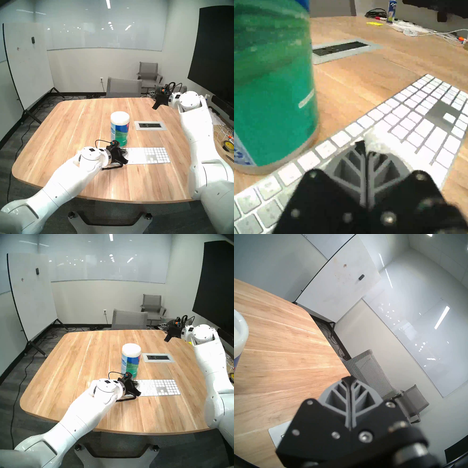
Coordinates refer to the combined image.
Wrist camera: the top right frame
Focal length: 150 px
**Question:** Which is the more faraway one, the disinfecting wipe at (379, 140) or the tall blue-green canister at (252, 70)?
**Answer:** Seen from the camera, of the disinfecting wipe at (379, 140) and the tall blue-green canister at (252, 70) the further one is the disinfecting wipe.

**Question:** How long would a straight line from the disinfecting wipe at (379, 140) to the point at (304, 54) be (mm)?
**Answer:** The straight-line distance between the disinfecting wipe at (379, 140) and the point at (304, 54) is 87 millimeters.

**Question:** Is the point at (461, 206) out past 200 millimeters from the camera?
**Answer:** Nope.

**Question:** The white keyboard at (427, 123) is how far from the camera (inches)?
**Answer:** Seen from the camera, the white keyboard at (427, 123) lies at a depth of 7.2 inches.

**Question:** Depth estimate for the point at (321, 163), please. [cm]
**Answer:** The camera sees the point at (321, 163) at a depth of 13.7 centimeters.

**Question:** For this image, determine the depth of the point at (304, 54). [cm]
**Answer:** The point at (304, 54) appears at a camera distance of 10.4 centimeters.

